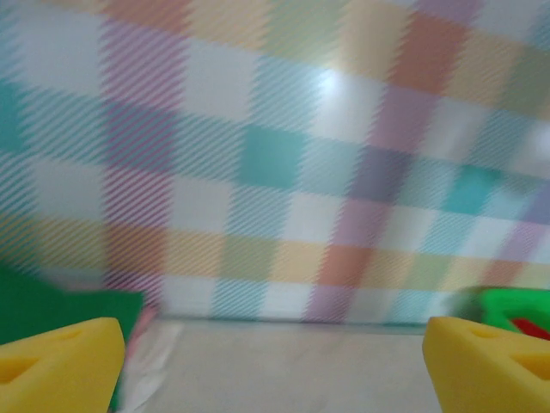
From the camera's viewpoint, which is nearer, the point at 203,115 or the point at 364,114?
the point at 203,115

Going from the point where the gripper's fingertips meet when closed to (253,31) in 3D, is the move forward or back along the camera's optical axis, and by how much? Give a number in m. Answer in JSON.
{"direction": "forward", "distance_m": 0.298}

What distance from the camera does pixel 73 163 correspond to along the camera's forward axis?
431 mm

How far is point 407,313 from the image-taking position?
0.686m

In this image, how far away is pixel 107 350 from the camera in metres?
0.086

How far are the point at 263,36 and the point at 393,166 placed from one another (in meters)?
0.266

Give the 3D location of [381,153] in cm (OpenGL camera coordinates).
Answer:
(16.4, 8.0, -49.8)

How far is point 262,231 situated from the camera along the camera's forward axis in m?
0.530

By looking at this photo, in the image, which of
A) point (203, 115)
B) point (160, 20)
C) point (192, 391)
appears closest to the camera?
point (160, 20)

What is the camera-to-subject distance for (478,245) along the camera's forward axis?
626 mm

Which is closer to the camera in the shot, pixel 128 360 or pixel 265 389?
pixel 128 360

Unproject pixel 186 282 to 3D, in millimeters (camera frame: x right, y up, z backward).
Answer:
(-138, -123, -553)

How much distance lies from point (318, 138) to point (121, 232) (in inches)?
12.36

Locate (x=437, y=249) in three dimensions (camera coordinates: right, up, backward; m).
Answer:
(0.307, -0.077, -0.614)

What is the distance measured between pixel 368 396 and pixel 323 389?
72 mm

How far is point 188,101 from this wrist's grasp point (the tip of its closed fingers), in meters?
0.379

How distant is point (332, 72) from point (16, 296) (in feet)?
1.664

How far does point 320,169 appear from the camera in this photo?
49.4 centimetres

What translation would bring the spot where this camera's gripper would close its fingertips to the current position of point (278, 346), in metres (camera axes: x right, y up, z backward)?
(0.012, -0.196, -0.468)

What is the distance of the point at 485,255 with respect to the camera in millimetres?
644

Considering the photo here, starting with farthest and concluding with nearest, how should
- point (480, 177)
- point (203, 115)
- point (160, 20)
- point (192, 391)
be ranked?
point (480, 177), point (192, 391), point (203, 115), point (160, 20)

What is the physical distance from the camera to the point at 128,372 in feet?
1.435

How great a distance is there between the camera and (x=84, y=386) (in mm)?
76

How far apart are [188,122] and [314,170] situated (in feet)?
0.616

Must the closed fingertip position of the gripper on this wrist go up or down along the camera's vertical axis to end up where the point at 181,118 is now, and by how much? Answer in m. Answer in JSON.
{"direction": "up", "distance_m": 0.148}

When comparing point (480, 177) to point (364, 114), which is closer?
point (364, 114)

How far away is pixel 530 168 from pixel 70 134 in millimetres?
698
